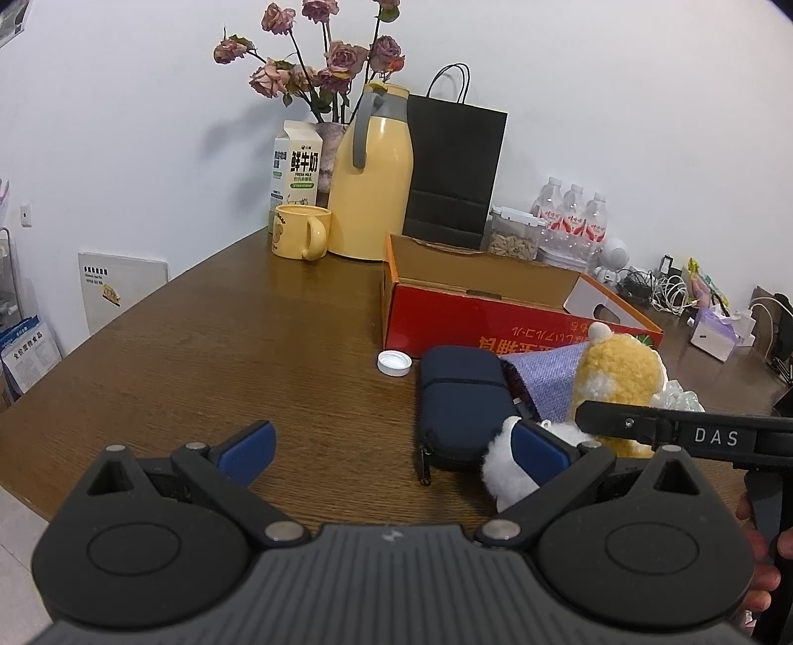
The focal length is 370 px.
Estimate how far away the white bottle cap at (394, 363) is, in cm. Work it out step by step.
Real size ≈ 3.1 cm
Edges: (376, 363), (412, 363)
Size in the image = 412 - 376 = 36 px
Distance from the camera = focal length * real size / size in the image = 370 * 3.1 / 36 = 31.9 cm
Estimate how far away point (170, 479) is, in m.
0.080
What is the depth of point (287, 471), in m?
0.207
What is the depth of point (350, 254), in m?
0.619
